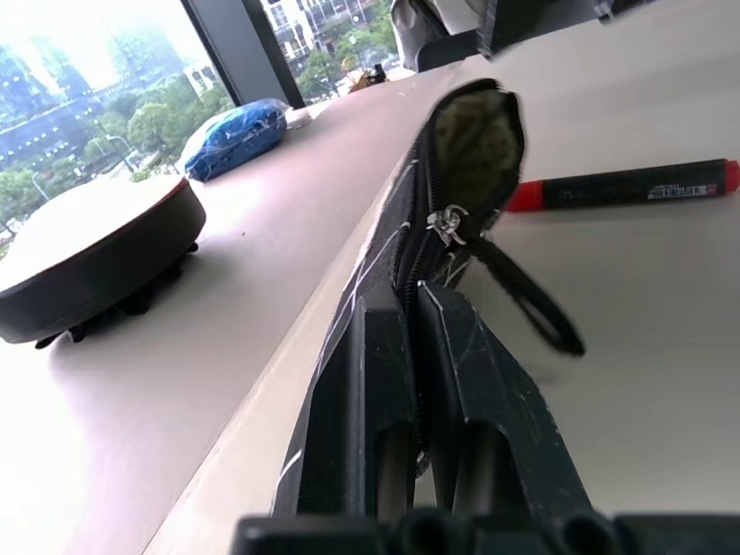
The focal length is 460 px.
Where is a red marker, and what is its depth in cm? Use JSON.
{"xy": [715, 178], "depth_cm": 21.9}
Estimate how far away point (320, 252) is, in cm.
34.3
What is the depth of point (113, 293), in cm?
33.5
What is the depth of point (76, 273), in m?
0.32
